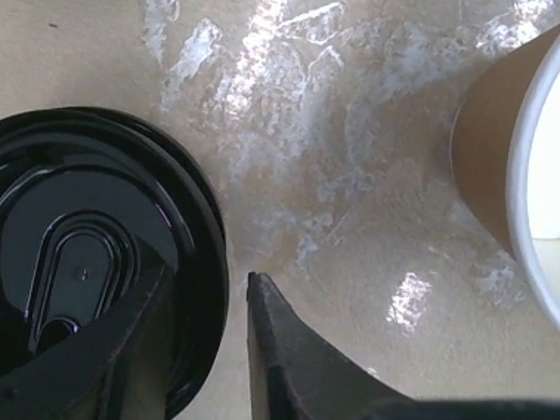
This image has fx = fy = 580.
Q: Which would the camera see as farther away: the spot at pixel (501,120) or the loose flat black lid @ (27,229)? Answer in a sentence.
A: The farther one is the loose flat black lid @ (27,229).
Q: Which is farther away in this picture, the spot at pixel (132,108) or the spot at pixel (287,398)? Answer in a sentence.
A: The spot at pixel (132,108) is deeper.
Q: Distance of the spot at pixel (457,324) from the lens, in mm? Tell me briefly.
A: 206 millimetres from the camera.
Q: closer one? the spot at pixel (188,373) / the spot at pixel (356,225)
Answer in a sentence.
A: The spot at pixel (188,373) is closest.
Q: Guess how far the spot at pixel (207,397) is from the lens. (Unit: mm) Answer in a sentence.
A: The spot at pixel (207,397) sits about 213 millimetres away.
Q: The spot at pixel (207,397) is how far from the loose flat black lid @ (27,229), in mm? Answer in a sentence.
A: It comes to 95 millimetres.
